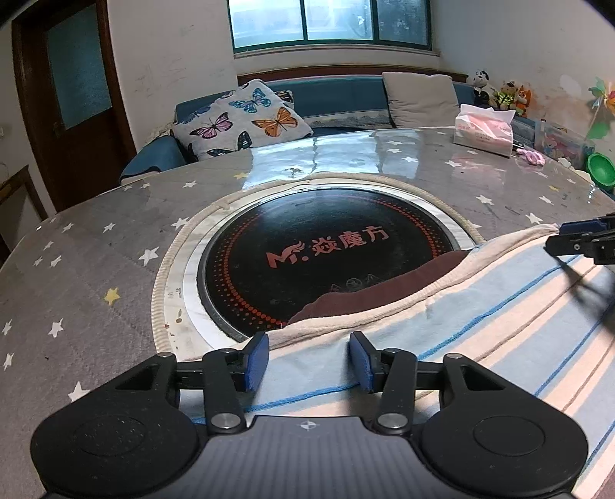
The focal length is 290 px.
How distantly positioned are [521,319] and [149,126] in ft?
6.78

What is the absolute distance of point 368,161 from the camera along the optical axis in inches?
15.56

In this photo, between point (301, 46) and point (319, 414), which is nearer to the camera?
point (319, 414)

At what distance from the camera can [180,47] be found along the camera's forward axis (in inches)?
49.40

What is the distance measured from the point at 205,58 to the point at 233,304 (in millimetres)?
1910

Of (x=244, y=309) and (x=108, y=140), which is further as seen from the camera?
(x=108, y=140)

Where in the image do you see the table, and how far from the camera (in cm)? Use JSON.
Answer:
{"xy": [96, 238], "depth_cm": 31.1}

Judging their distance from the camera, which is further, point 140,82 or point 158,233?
point 140,82

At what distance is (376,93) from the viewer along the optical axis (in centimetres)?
162.2

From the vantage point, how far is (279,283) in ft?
0.73

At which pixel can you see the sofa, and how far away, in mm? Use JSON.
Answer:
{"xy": [346, 96], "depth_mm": 1599}

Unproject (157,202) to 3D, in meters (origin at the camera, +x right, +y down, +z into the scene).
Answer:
(-0.220, -0.099, 0.364)

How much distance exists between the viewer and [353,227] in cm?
27.4

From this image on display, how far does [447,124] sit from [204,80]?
1.67 metres

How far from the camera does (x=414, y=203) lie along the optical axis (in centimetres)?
30.2

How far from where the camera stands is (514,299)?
167mm

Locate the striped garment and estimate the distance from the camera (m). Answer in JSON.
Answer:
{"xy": [499, 307], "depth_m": 0.166}

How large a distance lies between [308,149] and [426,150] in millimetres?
205

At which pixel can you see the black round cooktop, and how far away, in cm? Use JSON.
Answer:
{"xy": [327, 245], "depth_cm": 25.5}

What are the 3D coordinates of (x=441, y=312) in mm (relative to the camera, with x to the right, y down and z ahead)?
(89, 28, 178)

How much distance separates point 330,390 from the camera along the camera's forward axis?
0.14 metres
